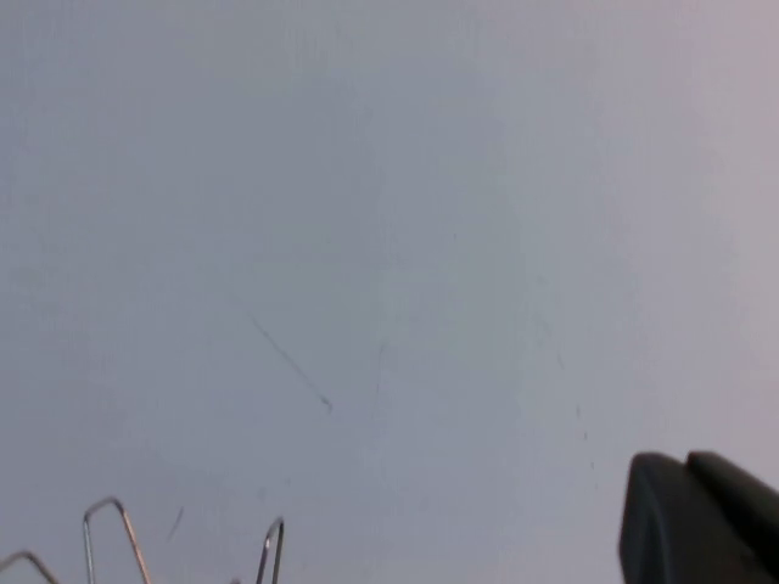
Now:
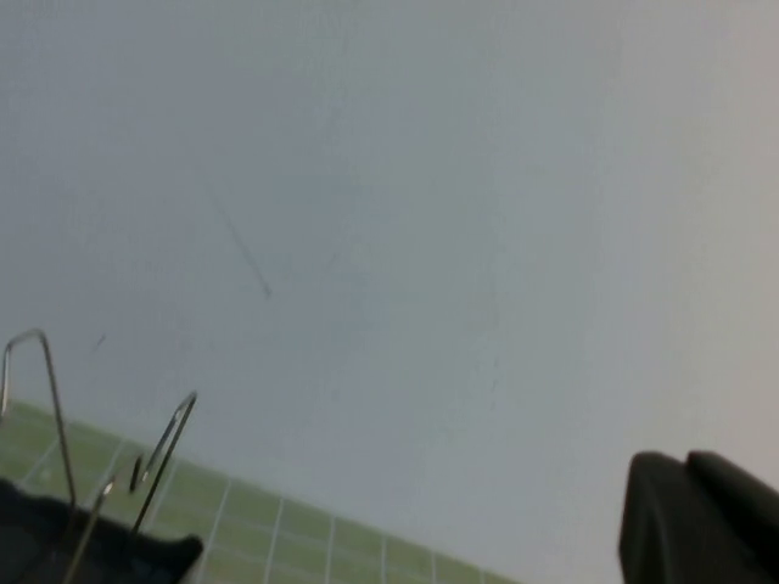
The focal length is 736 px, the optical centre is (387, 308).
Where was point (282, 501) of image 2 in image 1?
out of view
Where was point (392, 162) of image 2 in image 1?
[412, 199]
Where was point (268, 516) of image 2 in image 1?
out of view
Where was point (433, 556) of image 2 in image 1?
out of view
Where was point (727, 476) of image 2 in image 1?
on the gripper
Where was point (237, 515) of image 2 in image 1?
out of view
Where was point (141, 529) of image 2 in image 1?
out of view
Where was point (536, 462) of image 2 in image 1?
hidden
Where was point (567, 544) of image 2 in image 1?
hidden
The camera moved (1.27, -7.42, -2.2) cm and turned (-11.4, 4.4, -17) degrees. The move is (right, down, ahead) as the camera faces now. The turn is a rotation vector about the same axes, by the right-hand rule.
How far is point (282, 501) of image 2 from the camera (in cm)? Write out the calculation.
Match in image 1: out of view, so can't triangulate
Depth by eye ~ 66.2 cm
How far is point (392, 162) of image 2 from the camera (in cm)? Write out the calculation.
Match in image 1: (412, 199)
Lens distortion: small
Without the rotation = (412, 199) rotated by (11.4, -4.4, 17) degrees = (411, 50)
Parallax in y = 50 - 162 = -112 px
Pixels from centre = 50 - 308 = -258 px
Depth = (focal length * move down - pixels from centre * move ahead) / parallax = (736 * (-7.42) - (-258) * (-2.2)) / (-112) = (-5461.12 - 567.6) / (-112) = -6028.72 / (-112) = 53.8 cm
